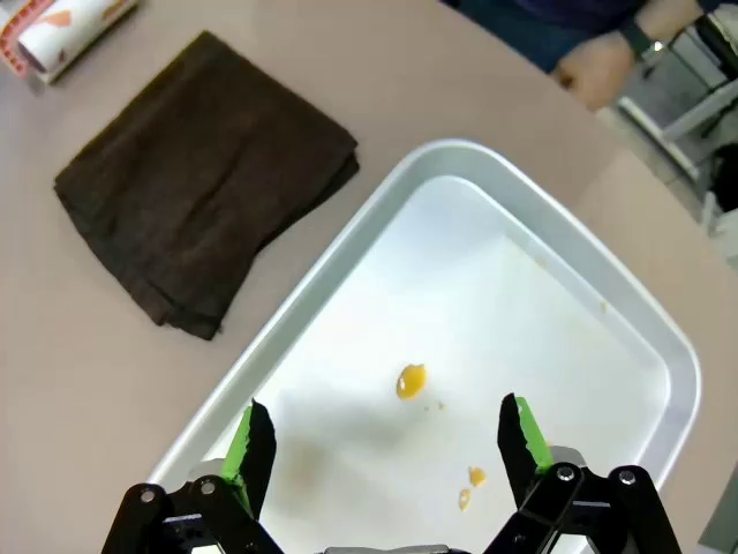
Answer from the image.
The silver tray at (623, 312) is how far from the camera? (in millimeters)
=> Approximately 273 millimeters.
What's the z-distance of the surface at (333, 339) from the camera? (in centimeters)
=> Approximately 24 centimeters.
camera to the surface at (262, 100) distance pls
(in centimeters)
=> Approximately 25 centimeters.
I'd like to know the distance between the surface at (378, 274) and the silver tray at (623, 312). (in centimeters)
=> Approximately 18 centimeters.
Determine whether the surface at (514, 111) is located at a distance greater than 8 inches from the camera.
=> Yep.
